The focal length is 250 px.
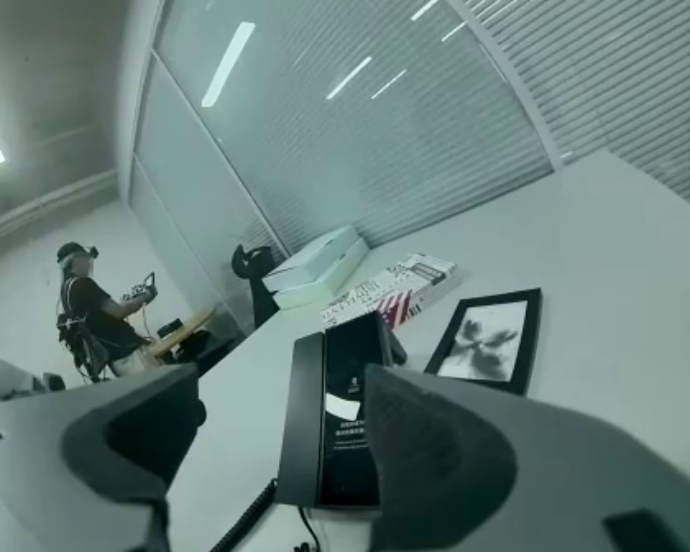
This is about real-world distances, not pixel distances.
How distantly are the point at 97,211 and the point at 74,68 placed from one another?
1850 mm

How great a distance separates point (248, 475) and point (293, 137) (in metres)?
0.981

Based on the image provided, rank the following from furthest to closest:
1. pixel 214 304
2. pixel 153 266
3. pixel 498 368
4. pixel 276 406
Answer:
pixel 153 266, pixel 214 304, pixel 276 406, pixel 498 368

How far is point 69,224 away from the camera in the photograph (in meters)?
1.793

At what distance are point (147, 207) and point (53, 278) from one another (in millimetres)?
1487

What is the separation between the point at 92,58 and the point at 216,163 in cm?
169.9

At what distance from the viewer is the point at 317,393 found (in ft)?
0.840

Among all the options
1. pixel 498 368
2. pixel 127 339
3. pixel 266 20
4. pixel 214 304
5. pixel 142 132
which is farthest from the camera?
pixel 214 304

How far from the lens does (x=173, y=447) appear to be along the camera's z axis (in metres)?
0.061

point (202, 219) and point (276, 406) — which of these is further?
point (202, 219)

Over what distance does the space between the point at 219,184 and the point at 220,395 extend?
1.147 m

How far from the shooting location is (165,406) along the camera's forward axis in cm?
5.9

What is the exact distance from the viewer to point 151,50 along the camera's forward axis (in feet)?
2.683

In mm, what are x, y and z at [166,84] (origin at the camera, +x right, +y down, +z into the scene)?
(-989, -1138, 956)

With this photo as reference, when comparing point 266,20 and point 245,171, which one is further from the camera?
point 245,171

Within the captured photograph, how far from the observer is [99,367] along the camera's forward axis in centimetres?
84.8

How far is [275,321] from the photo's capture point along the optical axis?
0.776m

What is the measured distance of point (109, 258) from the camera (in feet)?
6.836

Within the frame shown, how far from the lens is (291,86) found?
0.723 meters

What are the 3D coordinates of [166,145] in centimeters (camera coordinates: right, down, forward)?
(-117.8, -89.5, 125.9)

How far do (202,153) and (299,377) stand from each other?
4.507 ft

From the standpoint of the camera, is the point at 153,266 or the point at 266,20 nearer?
the point at 266,20

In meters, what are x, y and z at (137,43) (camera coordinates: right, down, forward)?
(-1.235, -1.510, 0.815)
